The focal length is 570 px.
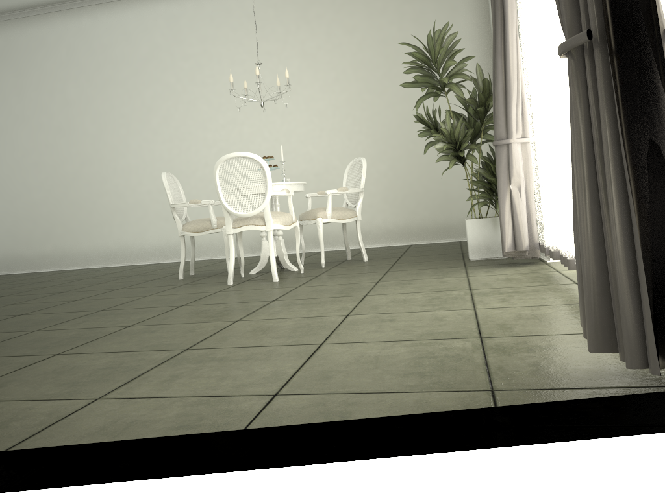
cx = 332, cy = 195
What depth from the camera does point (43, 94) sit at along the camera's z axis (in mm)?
8686

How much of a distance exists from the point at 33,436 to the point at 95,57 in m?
7.99

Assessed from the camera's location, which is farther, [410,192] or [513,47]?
[410,192]

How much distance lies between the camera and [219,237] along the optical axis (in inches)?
318

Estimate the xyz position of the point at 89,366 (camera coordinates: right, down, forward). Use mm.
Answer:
(-952, 673, 2244)

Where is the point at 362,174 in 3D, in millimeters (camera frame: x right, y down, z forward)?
(295, -201, 5723)

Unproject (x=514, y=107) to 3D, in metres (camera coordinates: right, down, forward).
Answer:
(1.29, -0.62, 4.07)

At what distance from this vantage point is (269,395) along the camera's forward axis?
1681mm

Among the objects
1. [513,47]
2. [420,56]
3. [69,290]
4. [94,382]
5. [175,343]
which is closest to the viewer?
[94,382]

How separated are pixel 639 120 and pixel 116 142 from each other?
26.2 ft

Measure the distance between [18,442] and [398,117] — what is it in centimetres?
656

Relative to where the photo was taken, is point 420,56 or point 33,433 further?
point 420,56

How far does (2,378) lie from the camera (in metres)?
2.18

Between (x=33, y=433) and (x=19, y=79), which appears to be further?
(x=19, y=79)

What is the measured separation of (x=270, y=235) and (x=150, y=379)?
2.69 metres

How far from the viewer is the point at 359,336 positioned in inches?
92.8

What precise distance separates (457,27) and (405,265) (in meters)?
3.86

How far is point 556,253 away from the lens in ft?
11.8

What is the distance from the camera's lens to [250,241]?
7995 mm

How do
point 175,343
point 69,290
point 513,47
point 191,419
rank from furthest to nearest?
1. point 69,290
2. point 513,47
3. point 175,343
4. point 191,419

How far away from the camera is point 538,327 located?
7.38 feet

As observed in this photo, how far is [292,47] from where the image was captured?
790cm

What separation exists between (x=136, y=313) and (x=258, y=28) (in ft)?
17.8
